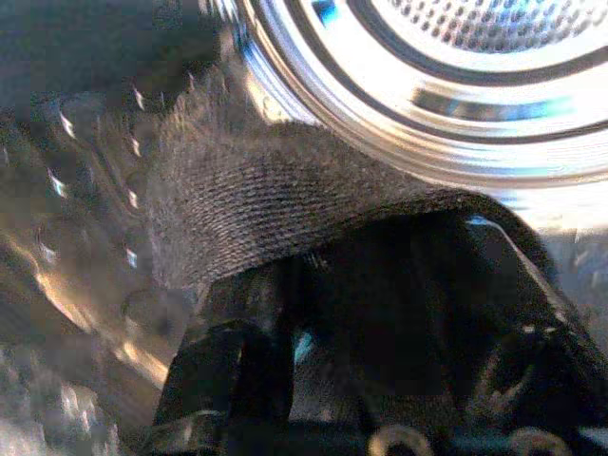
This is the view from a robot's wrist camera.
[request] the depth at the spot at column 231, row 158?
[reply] ~69 mm
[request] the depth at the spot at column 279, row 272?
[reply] ~62 mm
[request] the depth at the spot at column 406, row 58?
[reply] ~433 mm
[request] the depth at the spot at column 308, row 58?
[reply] ~439 mm
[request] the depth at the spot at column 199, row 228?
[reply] ~65 mm
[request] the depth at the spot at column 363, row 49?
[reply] ~435 mm
